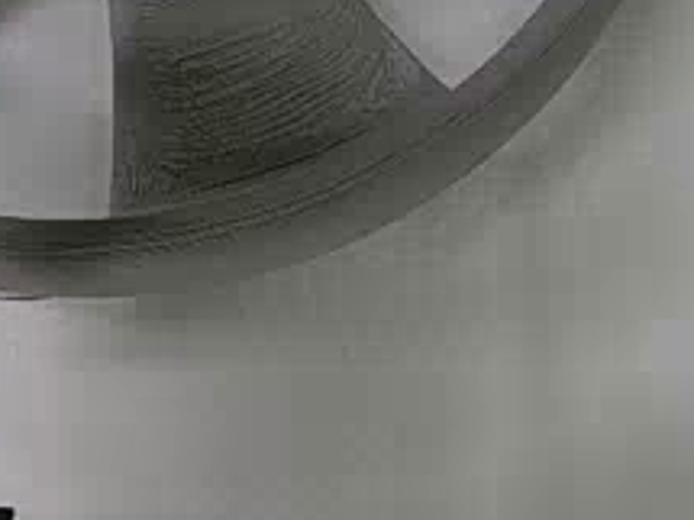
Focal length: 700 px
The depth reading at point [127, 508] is 7.2 inches.
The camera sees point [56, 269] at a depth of 5.7 inches.
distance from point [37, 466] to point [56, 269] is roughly 2.7 inches
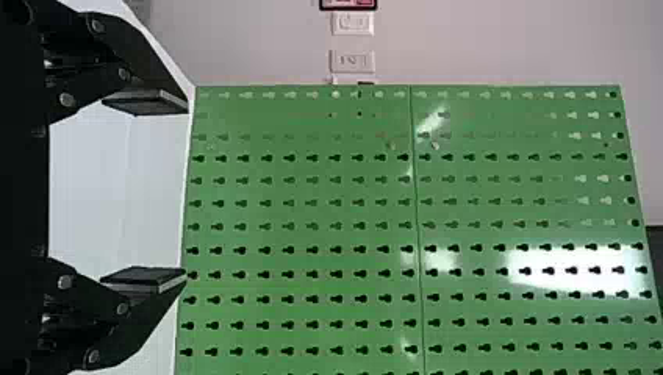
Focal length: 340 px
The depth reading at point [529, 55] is 37.8 inches.
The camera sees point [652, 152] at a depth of 36.4 inches.
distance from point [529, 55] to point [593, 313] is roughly 27.4 inches
